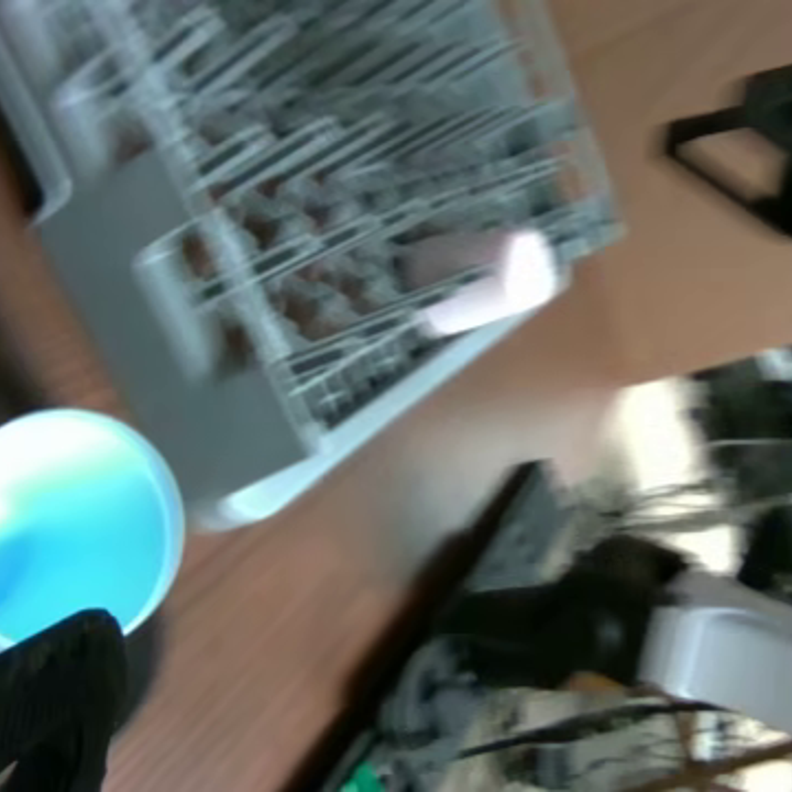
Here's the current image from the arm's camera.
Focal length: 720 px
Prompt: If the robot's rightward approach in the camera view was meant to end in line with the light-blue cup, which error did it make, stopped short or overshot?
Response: overshot

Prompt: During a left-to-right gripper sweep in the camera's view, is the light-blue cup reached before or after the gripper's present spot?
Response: before

